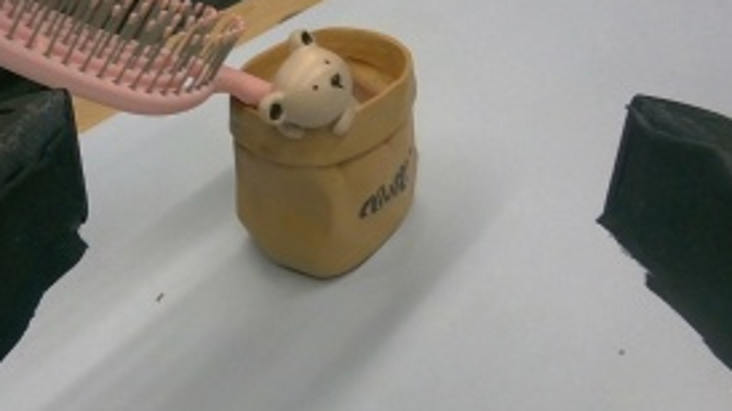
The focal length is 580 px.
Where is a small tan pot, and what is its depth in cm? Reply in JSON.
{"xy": [327, 185], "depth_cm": 21.6}
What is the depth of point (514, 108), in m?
0.326
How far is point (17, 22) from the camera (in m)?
0.143
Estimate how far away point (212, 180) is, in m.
0.309
